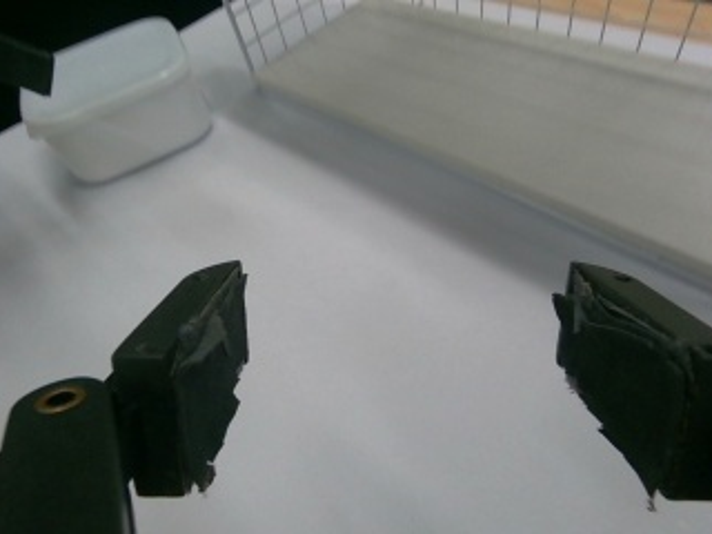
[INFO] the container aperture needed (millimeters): 120
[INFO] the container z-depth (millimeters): 334
